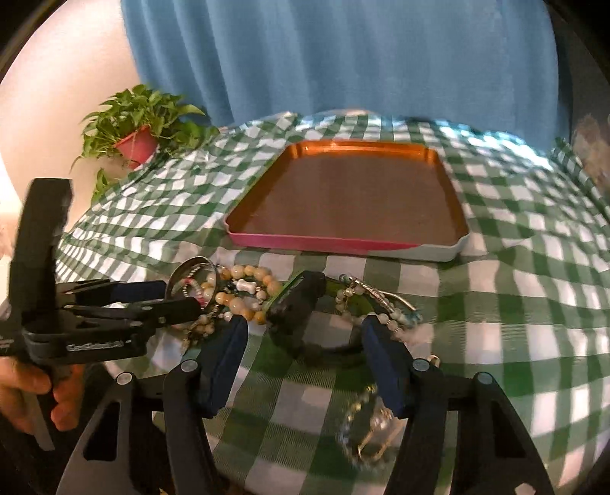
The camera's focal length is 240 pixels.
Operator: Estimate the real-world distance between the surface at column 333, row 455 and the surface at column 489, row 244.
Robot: ~22.2 centimeters
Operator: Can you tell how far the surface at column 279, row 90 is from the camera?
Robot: ~52.0 centimeters
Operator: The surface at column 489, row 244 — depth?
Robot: ~17.7 centimeters
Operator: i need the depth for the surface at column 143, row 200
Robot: ~40.3 centimeters
